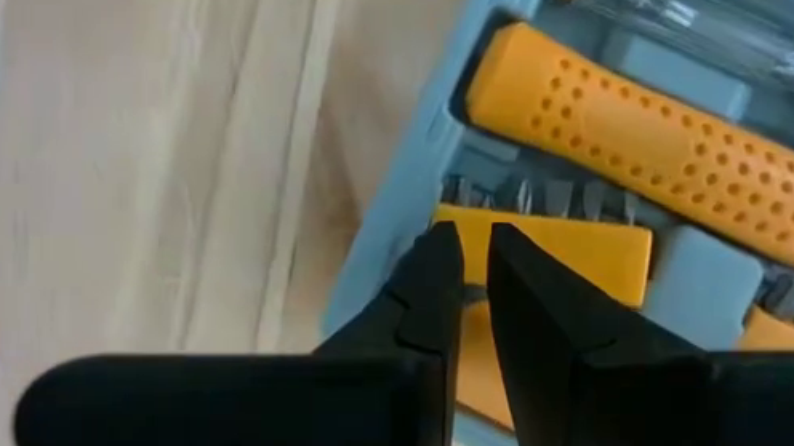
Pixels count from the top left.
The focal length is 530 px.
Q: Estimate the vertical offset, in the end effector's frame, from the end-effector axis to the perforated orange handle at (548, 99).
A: 3.0 cm up
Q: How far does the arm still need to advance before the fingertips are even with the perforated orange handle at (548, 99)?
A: 1.1 cm
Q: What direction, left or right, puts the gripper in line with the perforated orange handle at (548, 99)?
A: right
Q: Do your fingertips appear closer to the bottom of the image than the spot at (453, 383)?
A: no
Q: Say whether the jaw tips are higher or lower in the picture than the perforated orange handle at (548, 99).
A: lower
